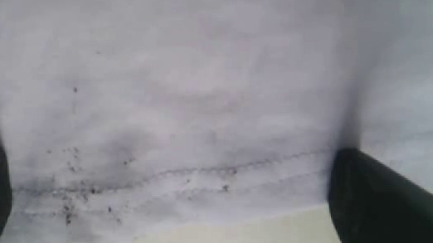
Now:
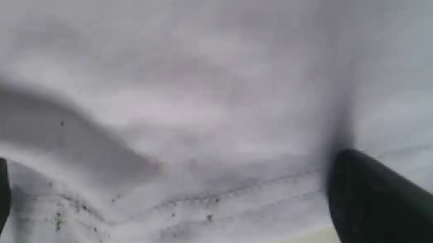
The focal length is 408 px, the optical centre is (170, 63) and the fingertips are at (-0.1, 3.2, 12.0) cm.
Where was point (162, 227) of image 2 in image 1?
[177, 191]
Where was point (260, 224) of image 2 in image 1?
[276, 197]
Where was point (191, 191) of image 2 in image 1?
[207, 161]
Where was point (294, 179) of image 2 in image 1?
[313, 155]
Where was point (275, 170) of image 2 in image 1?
[295, 146]
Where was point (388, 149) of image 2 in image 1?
[402, 133]
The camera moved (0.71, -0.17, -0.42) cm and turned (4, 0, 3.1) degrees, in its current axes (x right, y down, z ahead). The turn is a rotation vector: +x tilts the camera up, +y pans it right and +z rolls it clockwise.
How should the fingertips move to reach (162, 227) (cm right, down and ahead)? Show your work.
In image 1: (177, 191)
Lens distortion: small
With the camera's turn undone = (177, 191) rotated by (-4, 0, -3.1) degrees = (185, 222)
Disparity in x = 185 − 162 = 23 px
Pixels from centre = 185 − 170 = 15 px
Depth = (focal length × move right − pixels from centre × move ahead) / disparity = (408 × 0.71 − 15 × (-0.42)) / 23 = (289.68 − (-6.3)) / 23 = 295.98 / 23 = 12.9 cm
Right of the camera = (x − centre x) × depth / focal length = (162 − 170) × 12.9 / 408 = -0.3 cm
Down from the camera = (y − centre y) × depth / focal length = (227 − 63) × 12.9 / 408 = 5.2 cm
Offset = (right, down, depth) − fingertips = (-0.3, 5.2, 12.9) − (-0.1, 3.2, 12.0) = (-0.2, 2.0, 0.9) cm
Between the fingers? no
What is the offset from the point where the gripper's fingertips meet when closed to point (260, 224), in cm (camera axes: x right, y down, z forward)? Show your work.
In image 1: (276, 197)
Lens distortion: small
With the camera's turn undone = (276, 197) rotated by (-4, 0, -3.1) degrees = (287, 223)
Disparity in x = 287 − 260 = 27 px
Pixels from centre = 287 − 170 = 117 px
Depth = (focal length × move right − pixels from centre × move ahead) / disparity = (408 × 0.71 − 117 × (-0.42)) / 27 = (289.68 − (-49.14)) / 27 = 338.82 / 27 = 12.5 cm
Right of the camera = (x − centre x) × depth / focal length = (260 − 170) × 12.5 / 408 = 2.8 cm
Down from the camera = (y − centre y) × depth / focal length = (224 − 63) × 12.5 / 408 = 4.9 cm
Offset = (right, down, depth) − fingertips = (2.8, 4.9, 12.5) − (-0.1, 3.2, 12.0) = (2.9, 1.7, 0.5) cm
Between the fingers? maybe
